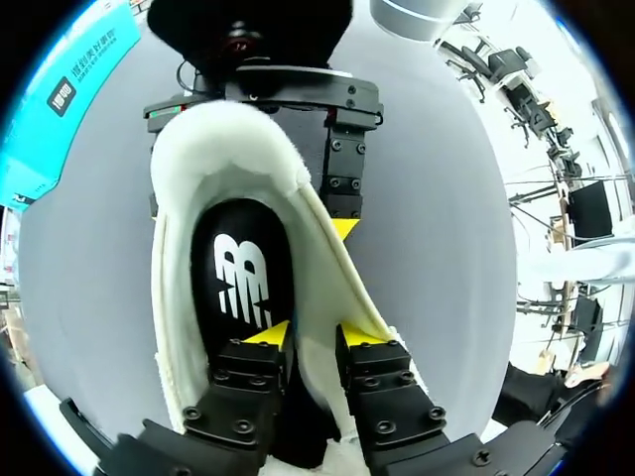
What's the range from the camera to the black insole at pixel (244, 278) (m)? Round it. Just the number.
0.10
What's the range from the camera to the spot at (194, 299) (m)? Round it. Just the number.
0.09
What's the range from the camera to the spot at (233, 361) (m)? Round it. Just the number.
0.07
